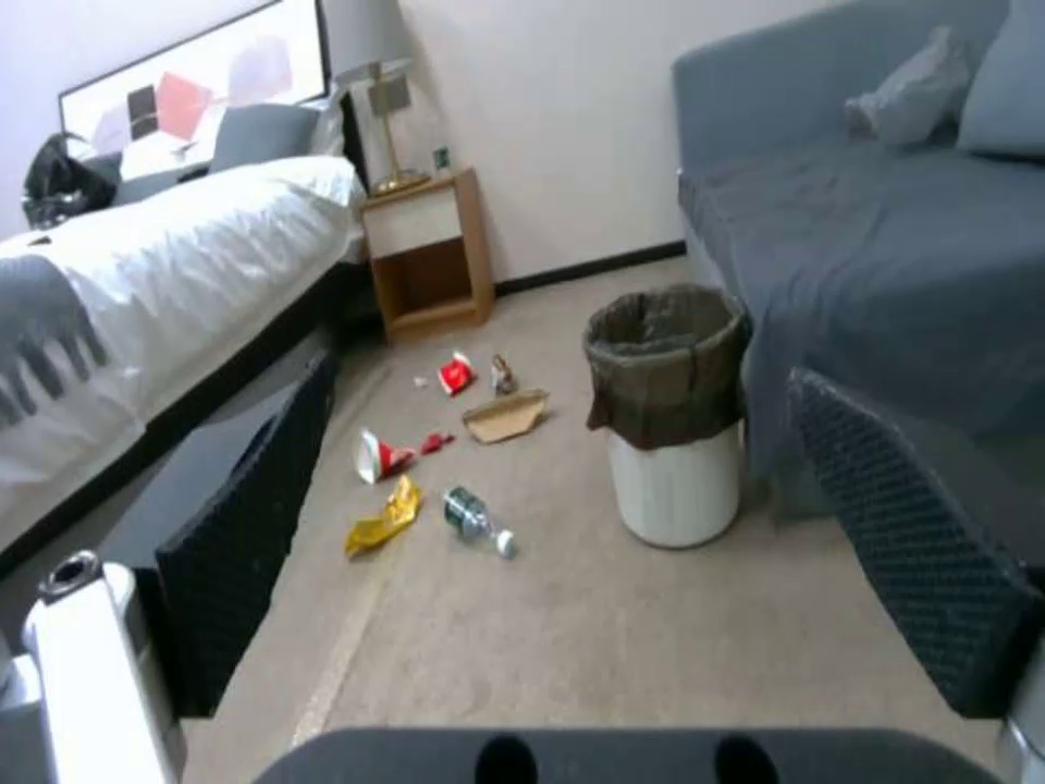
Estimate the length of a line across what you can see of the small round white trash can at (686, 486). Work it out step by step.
Real size ≈ 19.2 cm
Edge pixels: (615, 489), (740, 485)
Size in pixels = √((740 - 615)² + (489 - 485)²) = 125 px
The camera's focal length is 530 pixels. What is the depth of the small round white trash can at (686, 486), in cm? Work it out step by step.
Depth = focal length · real size / size in pixels = 530 · 19.2 / 125 = 81.4 cm
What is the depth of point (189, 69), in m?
2.127
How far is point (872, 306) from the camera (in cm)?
67.7
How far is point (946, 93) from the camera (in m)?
1.097
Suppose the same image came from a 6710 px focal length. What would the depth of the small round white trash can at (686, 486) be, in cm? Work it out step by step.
Depth = focal length · real size / size in pixels = 6710 · 19.2 / 125 = 1030.7 cm
